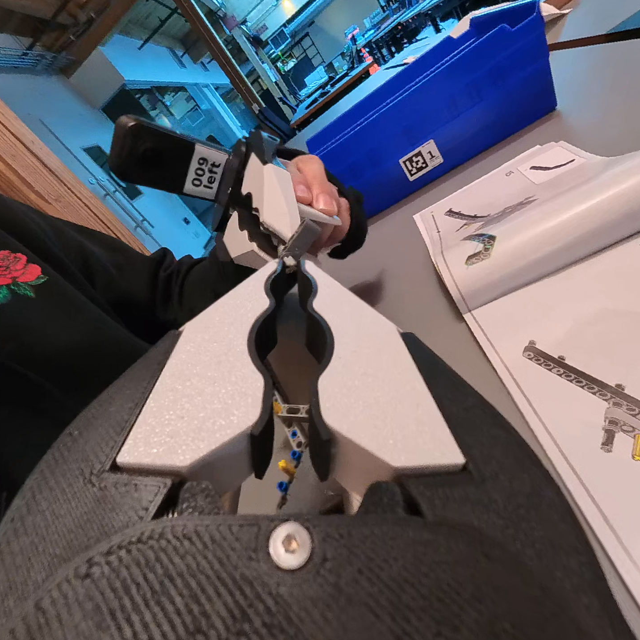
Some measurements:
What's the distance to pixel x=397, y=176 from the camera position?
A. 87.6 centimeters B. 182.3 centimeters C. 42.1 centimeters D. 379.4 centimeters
C
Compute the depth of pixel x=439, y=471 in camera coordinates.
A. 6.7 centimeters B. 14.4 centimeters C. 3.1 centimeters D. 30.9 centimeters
A
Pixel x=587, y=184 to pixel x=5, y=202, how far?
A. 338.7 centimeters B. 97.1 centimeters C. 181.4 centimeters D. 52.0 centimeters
D
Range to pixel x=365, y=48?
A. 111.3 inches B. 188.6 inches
B
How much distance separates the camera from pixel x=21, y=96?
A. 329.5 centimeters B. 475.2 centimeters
A
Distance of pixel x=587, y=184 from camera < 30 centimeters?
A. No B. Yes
B
